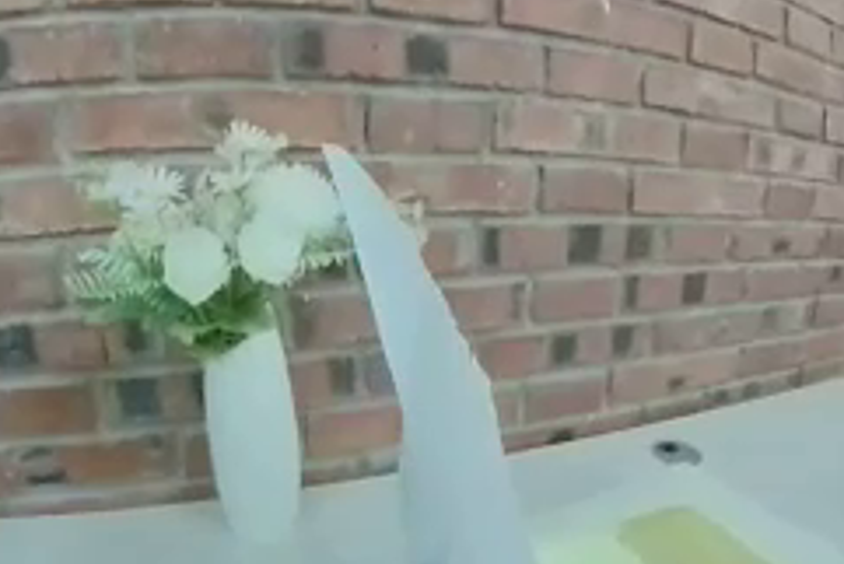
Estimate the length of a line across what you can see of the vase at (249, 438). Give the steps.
Actual size ≈ 6.6 cm
Edge pixels: (212, 445), (295, 431)
Size in pixels = √((295 − 212)² + (445 − 431)²) = 84 px
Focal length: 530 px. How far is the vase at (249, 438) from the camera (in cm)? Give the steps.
Depth = focal length × actual size ÷ size in pixels = 530 × 6.6 ÷ 84 = 41.6 cm
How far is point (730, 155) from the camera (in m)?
0.580
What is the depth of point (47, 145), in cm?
34.9
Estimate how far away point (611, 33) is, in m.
0.481
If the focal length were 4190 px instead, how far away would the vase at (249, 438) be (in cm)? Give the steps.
Depth = focal length × actual size ÷ size in pixels = 4190 × 6.6 ÷ 84 = 329.2 cm
